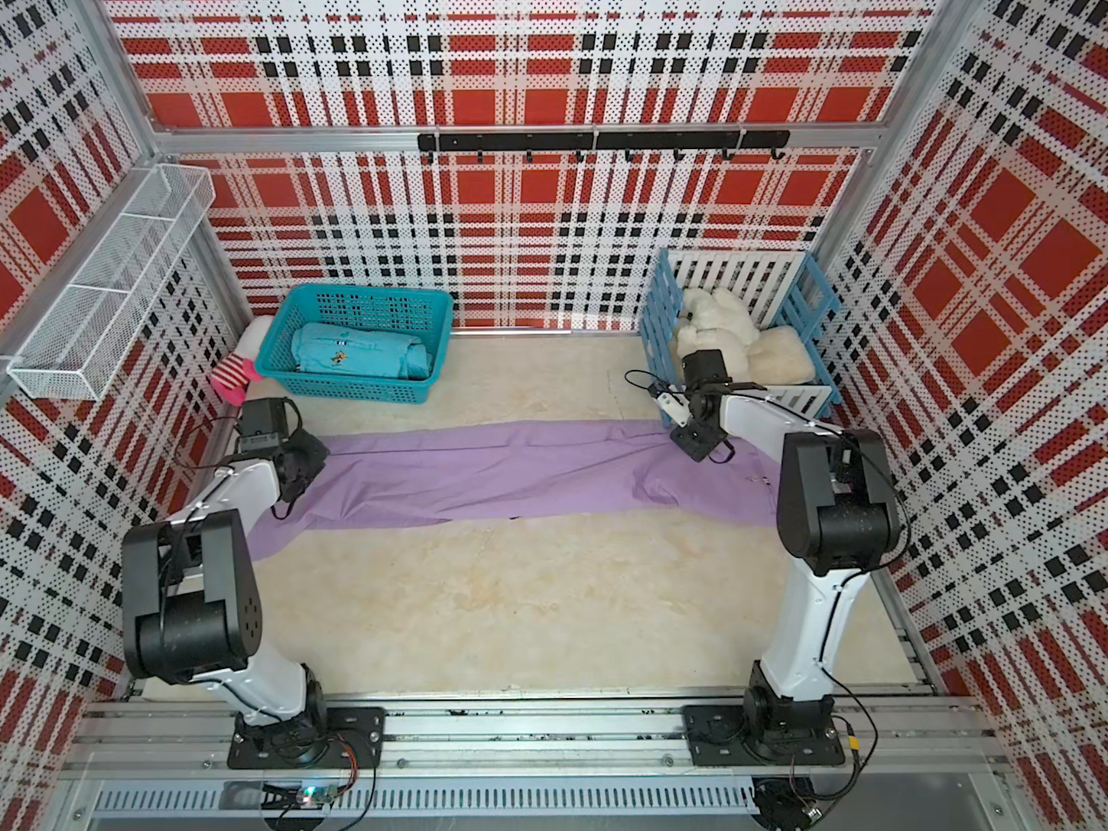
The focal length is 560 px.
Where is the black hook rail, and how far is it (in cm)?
(730, 141), 90.6 cm
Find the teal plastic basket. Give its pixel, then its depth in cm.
(325, 342), 110.0 cm
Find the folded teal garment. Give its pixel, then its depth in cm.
(325, 346), 109.8 cm
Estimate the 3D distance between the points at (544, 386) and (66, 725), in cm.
91.2
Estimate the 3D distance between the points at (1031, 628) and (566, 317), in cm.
89.3
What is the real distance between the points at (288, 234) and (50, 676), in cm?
78.7
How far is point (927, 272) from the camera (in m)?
0.857
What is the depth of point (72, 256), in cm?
74.5
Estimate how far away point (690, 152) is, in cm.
96.2
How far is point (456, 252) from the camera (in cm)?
114.1
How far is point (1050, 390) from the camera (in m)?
0.670
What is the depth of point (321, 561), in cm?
91.7
